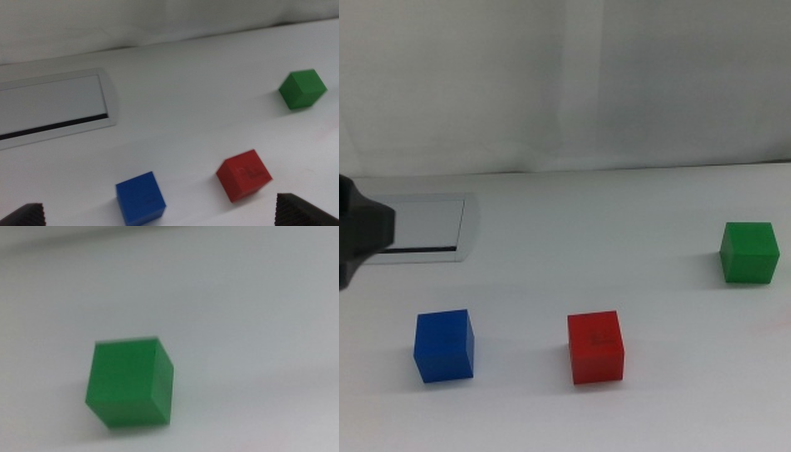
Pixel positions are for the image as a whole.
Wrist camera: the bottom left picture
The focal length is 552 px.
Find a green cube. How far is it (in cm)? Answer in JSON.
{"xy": [130, 384], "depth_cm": 39.7}
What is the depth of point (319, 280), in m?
0.475
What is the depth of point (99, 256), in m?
0.551
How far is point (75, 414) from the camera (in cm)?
44.6
